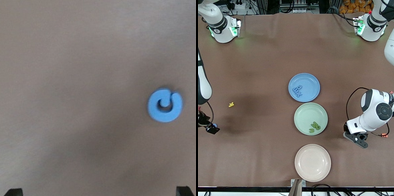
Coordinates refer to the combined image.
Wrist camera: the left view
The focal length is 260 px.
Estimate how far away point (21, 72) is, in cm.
25.7
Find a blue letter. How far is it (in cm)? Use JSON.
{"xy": [164, 106], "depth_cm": 24.6}
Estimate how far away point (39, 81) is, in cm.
25.8
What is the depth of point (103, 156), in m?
0.269
